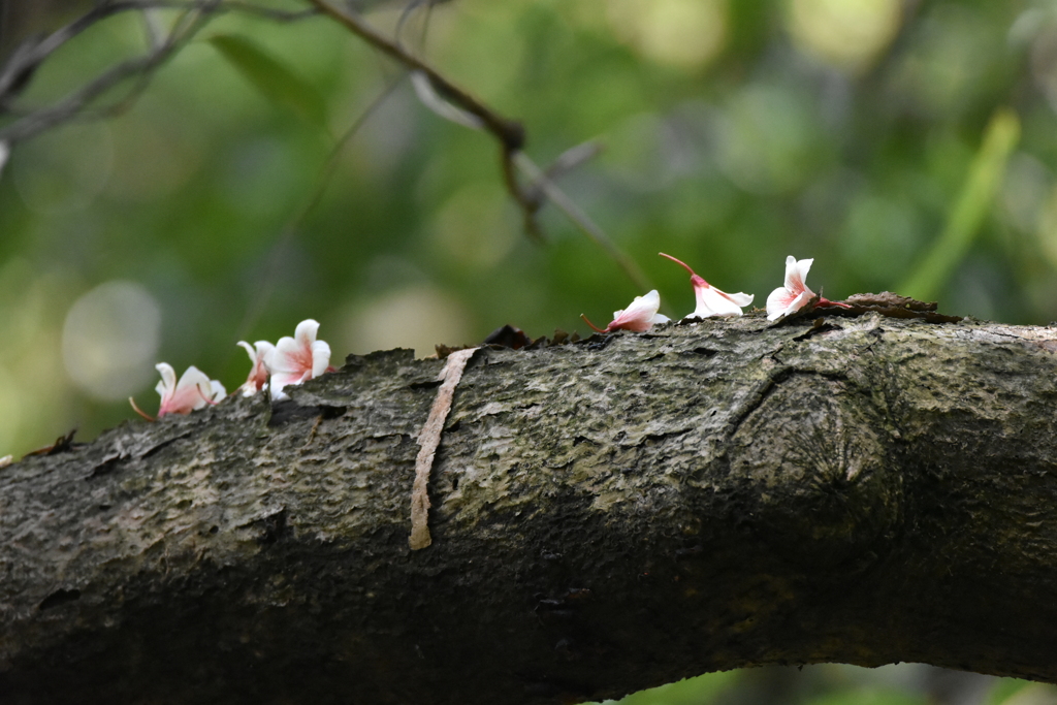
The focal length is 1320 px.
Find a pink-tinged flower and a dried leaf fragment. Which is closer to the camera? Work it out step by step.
Pink-tinged flower: at (183, 391), depth ≈ 63.9 cm
Dried leaf fragment: at (431, 445), depth ≈ 51.7 cm
Compare the depths: 51.7 < 63.9
Closer: dried leaf fragment
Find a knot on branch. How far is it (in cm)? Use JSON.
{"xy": [820, 473], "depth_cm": 45.7}
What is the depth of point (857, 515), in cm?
45.5
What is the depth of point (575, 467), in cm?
49.0
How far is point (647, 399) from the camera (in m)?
0.499
